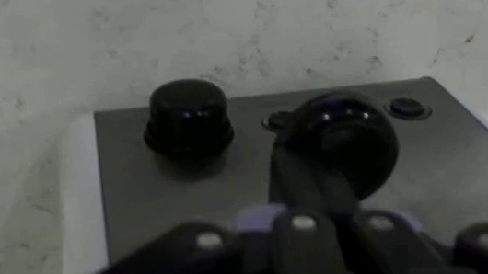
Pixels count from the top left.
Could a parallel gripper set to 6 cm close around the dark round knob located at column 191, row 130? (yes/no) Yes.
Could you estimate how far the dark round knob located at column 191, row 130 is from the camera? 8.2 in.
